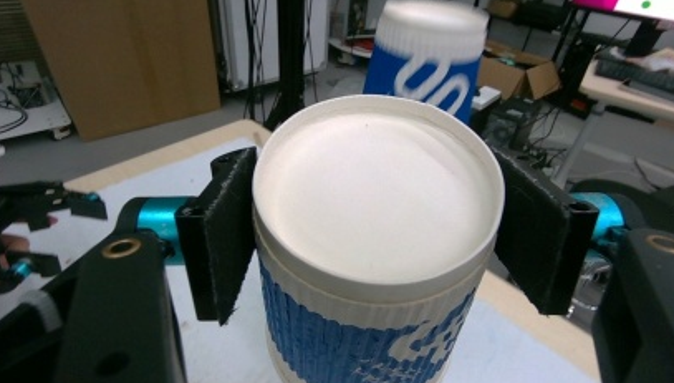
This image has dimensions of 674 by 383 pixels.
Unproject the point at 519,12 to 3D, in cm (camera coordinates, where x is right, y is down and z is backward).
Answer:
(131.3, -129.1, -256.0)

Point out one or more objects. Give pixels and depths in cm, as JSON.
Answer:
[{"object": "held cup", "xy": [375, 242], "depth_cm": 7.6}]

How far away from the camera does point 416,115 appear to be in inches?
3.99

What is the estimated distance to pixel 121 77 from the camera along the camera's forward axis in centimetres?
173.3

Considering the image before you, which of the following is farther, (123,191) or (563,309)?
(123,191)

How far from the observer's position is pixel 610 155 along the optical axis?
205.0 cm

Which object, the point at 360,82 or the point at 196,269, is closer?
the point at 196,269

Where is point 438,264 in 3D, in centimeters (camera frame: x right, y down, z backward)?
(2.1, 1.5, -7.3)

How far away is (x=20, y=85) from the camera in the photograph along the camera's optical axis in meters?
1.769

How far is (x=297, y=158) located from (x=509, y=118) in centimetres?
174.4

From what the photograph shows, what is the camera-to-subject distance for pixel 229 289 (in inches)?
3.35

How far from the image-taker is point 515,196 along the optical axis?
87 millimetres

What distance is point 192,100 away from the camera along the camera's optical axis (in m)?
2.015

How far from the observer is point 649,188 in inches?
71.19

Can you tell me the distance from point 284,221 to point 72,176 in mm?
1907

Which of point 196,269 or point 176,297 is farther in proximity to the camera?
point 176,297

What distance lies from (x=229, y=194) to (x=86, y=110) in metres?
2.060

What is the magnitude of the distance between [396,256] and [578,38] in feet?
9.516
